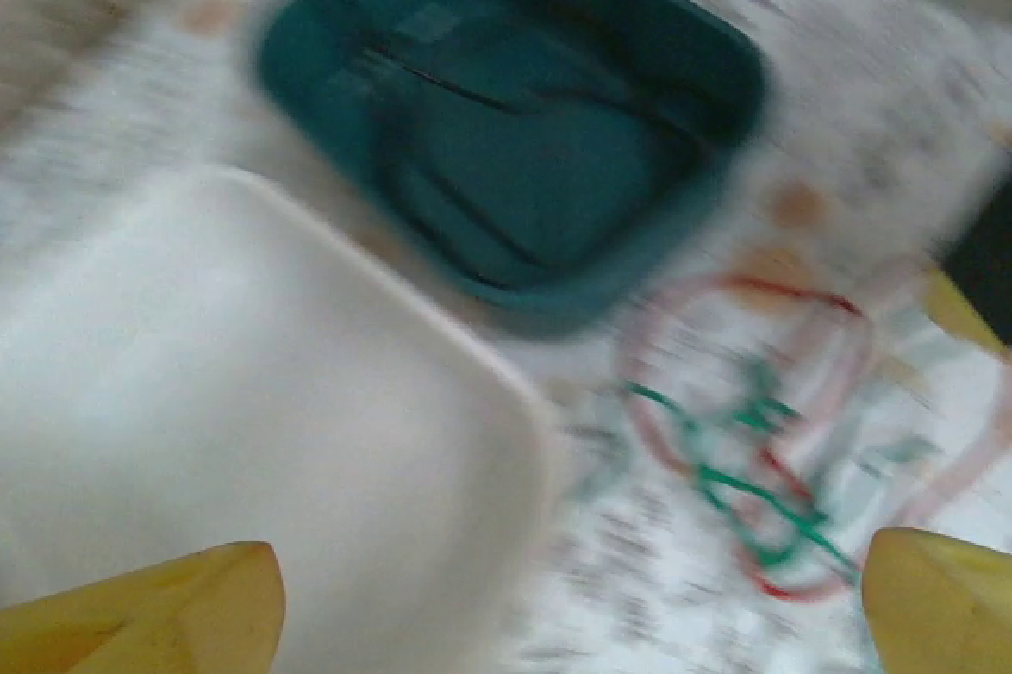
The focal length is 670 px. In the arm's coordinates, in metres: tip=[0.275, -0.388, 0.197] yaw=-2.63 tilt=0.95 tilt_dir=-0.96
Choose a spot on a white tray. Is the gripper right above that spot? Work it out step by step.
White tray: at (219, 376)
Where the gripper would land: (635, 638)
Gap right in the image ≈ -0.192 m
Gap up in the image ≈ 0.117 m
Image right, in the arm's axes = (cos(yaw), sin(yaw)) = (cos(-2.63), sin(-2.63)) = (-0.872, -0.490)
Image up, in the arm's axes = (-sin(yaw), cos(yaw)) = (0.490, -0.872)
Move = gap right · image right + gap up · image up = -0.192 · (-0.872, -0.490) + 0.117 · (0.490, -0.872) = (0.225, -0.008) m
Goal = tip + move = (0.275, -0.388) + (0.225, -0.008) = (0.500, -0.396) m
Distance to move = √(0.225² + (-0.008)²) = 0.225 m
Lined up (within 0.02 m)? 0.225 ≥ 0.02, so no
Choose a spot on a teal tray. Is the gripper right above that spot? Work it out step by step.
Teal tray: at (492, 0)
Where the gripper would land: (635, 638)
Gap right in the image ≈ -0.061 m
Gap up in the image ≈ 0.338 m
Image right, in the arm's axes = (cos(yaw), sin(yaw)) = (cos(-2.63), sin(-2.63)) = (-0.872, -0.490)
Image up, in the arm's axes = (-sin(yaw), cos(yaw)) = (0.490, -0.872)
Move = gap right · image right + gap up · image up = -0.061 · (-0.872, -0.490) + 0.338 · (0.490, -0.872) = (0.219, -0.265) m
Goal = tip + move = (0.275, -0.388) + (0.219, -0.265) = (0.494, -0.653) m
Distance to move = √(0.219² + (-0.265)²) = 0.344 m
Lined up (within 0.02 m)? 0.344 ≥ 0.02, so no
